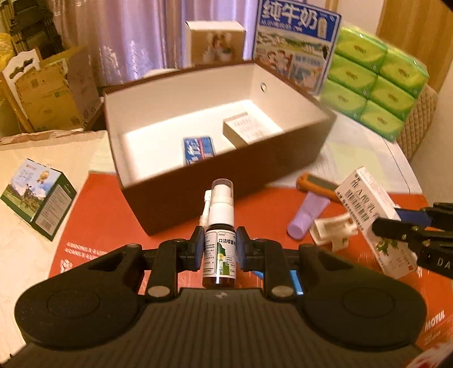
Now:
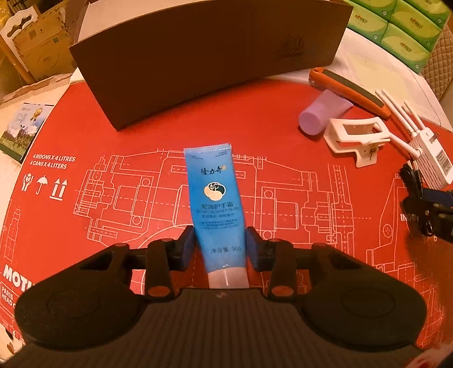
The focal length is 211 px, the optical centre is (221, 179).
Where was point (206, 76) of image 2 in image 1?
hidden
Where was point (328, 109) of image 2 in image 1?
[310, 214]
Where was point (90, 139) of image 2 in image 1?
[125, 240]
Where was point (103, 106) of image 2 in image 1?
[142, 223]
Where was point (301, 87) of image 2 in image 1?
[289, 195]
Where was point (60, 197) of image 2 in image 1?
hidden
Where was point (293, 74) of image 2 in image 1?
[285, 181]
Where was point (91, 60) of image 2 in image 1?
[139, 197]
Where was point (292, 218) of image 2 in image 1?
hidden
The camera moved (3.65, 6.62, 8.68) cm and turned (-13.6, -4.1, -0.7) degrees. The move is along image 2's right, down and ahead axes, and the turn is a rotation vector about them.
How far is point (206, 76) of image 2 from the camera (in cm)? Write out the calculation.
Same point in image 1: hidden, so can't triangulate
Estimated depth ≈ 21.1 cm
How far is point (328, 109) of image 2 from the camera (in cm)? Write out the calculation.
Same point in image 1: (310, 214)
Lens distortion: too large to triangulate
Estimated depth ≈ 20.2 cm
